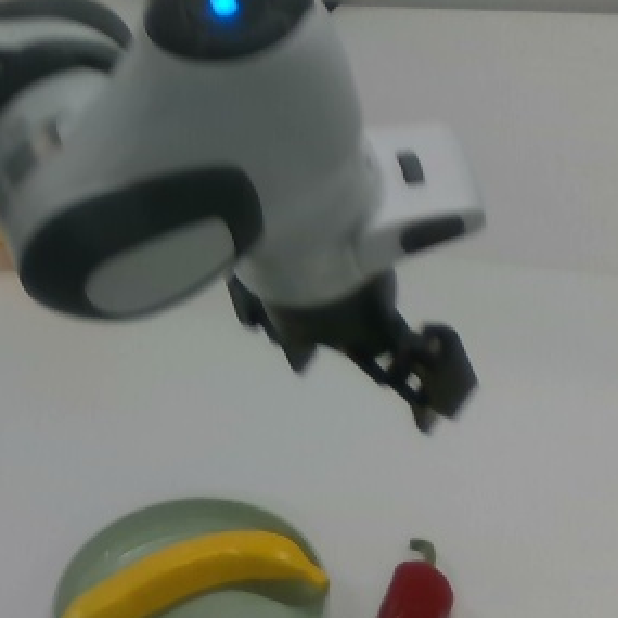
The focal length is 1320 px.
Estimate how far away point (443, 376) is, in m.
0.714
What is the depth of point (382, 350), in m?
0.726
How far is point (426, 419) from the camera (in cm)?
77.7
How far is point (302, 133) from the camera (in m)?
0.564
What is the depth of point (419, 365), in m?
0.709
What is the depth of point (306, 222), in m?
0.613
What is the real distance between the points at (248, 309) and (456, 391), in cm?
13.2
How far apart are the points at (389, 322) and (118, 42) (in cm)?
21.4
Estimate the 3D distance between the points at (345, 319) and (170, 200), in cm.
16.9
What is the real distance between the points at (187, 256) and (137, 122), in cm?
6.4
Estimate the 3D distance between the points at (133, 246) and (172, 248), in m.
0.018
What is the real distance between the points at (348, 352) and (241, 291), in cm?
7.7
